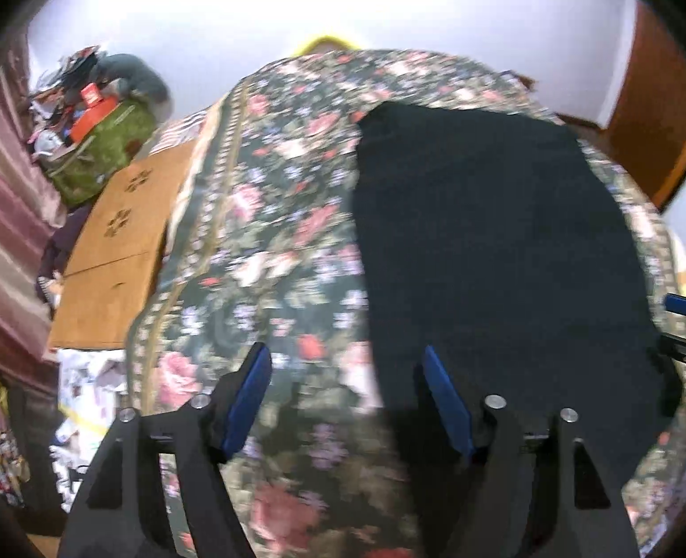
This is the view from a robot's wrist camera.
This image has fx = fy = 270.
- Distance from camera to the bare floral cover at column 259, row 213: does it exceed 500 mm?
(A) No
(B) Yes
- A
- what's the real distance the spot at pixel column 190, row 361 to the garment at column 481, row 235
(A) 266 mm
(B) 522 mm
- A
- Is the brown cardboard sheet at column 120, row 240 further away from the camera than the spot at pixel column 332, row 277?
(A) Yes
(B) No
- A
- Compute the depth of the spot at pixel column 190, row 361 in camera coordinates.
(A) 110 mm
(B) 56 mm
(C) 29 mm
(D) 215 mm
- D
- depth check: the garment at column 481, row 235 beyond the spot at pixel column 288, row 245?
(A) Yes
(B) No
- B
